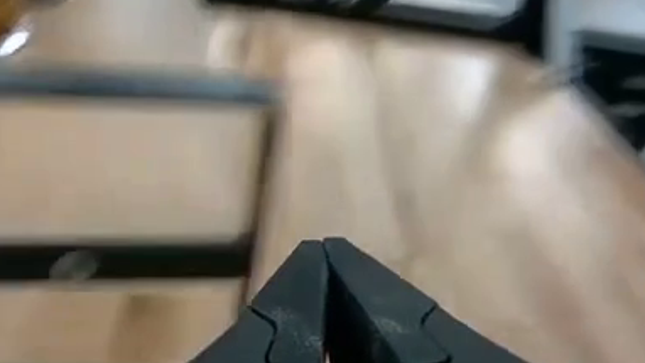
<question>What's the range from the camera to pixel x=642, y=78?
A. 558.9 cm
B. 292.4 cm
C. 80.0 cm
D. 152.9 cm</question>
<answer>C.</answer>
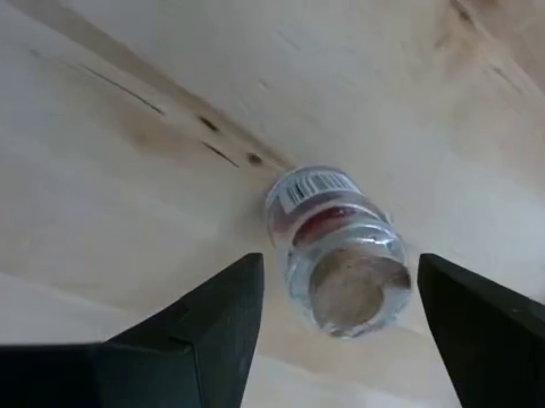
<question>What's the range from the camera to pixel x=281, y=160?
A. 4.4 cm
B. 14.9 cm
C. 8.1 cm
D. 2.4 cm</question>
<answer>B.</answer>
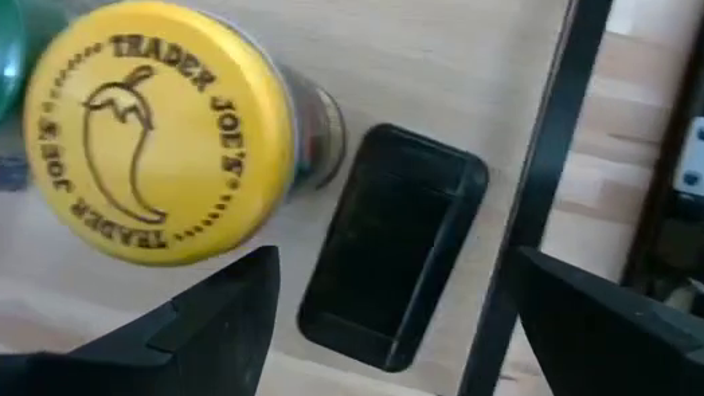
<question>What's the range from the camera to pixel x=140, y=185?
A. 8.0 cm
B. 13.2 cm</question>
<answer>A.</answer>
